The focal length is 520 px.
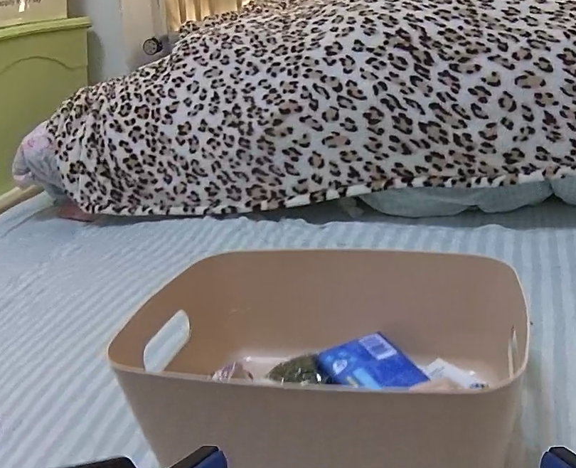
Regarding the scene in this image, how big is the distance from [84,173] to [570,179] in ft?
2.80

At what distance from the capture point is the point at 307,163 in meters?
0.82

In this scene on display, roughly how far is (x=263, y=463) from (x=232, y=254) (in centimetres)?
22.3

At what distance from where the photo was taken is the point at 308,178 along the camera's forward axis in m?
0.82

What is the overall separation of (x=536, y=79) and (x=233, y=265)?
18.84 inches

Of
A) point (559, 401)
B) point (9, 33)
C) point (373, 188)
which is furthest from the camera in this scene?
point (9, 33)

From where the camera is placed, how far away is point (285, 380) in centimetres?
44.9

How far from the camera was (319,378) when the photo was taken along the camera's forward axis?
44.5 centimetres

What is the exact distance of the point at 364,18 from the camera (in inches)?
31.01

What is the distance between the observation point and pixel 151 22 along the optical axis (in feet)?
5.61

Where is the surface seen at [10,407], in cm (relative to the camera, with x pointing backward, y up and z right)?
(-49.5, -16.7, -30.7)

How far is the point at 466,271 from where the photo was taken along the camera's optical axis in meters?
0.43

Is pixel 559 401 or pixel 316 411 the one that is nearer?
pixel 316 411

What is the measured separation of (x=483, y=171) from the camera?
72.0 cm

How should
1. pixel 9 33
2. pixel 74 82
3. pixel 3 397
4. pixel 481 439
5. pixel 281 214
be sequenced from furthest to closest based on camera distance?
pixel 74 82, pixel 9 33, pixel 281 214, pixel 3 397, pixel 481 439

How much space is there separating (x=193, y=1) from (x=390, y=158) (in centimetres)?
149.2

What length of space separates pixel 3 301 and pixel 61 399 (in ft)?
1.12

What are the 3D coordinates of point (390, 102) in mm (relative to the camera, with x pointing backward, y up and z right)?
(-739, 190, 139)

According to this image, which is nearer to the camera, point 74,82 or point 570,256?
point 570,256

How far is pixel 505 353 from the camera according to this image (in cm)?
39.8

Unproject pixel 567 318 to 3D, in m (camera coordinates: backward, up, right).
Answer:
(-0.492, -0.082, 0.288)

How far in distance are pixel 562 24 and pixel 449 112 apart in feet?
0.72

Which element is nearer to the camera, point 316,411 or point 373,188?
point 316,411
